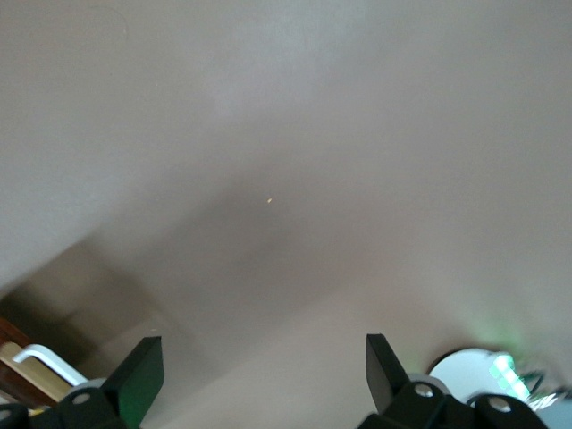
Distance and direction, both horizontal and vertical, from the gripper's aim to the white U-shaped bar handle? Reply in plain English.
Approximately 0.305 m to the left and 0.150 m down.

0.18 m forward along the gripper axis — would that still leave it short of the white U-shaped bar handle?
yes

